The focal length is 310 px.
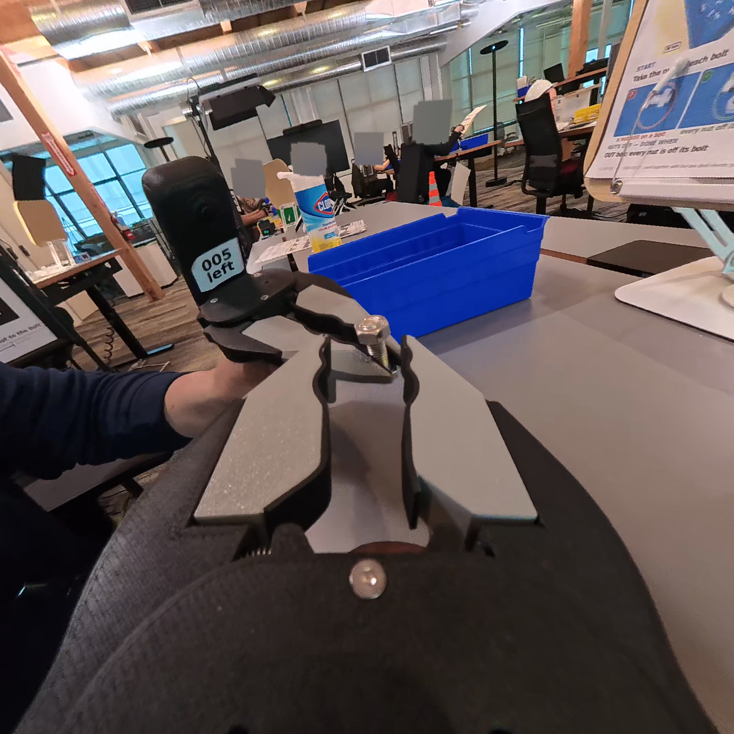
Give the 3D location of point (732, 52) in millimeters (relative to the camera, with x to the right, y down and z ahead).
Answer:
(269, -232, 227)

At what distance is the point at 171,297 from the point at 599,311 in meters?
5.40

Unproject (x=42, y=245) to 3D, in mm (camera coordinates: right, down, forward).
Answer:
(-1852, -694, 1756)

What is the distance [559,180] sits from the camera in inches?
92.30

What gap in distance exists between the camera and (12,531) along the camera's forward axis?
25.4cm

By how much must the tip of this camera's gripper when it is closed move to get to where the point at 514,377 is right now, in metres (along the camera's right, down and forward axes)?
(0.146, 0.025, 0.151)

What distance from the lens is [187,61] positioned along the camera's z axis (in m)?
4.28

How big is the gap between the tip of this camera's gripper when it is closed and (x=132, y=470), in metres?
0.46

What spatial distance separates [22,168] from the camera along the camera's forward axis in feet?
5.40

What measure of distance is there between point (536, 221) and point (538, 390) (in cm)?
22.6

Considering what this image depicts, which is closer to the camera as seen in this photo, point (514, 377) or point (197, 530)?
point (197, 530)

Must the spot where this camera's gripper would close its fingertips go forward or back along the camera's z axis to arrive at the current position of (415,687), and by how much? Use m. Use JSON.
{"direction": "back", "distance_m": 0.113}

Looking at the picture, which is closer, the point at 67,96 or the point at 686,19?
the point at 686,19

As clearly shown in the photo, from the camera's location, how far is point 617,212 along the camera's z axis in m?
2.75

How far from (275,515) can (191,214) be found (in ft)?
0.65

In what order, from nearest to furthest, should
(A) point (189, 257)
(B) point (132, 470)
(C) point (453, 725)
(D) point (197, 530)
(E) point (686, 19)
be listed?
(C) point (453, 725) < (D) point (197, 530) < (A) point (189, 257) < (E) point (686, 19) < (B) point (132, 470)

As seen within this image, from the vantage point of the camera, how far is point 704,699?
0.404ft

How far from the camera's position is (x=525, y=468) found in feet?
0.24

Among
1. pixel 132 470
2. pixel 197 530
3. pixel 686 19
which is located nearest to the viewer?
pixel 197 530

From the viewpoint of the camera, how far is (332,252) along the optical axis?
1.696ft

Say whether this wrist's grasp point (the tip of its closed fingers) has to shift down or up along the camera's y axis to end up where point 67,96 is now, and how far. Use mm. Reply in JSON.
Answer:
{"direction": "up", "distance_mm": 3494}

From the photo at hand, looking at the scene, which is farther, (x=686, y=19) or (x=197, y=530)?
(x=686, y=19)

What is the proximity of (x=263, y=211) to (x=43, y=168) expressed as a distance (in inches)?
59.28

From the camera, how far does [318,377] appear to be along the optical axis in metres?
0.10

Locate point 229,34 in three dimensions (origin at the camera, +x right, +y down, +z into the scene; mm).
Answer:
(-1902, -4601, 4263)

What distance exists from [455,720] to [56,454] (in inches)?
16.62

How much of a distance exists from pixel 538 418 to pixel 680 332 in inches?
7.18
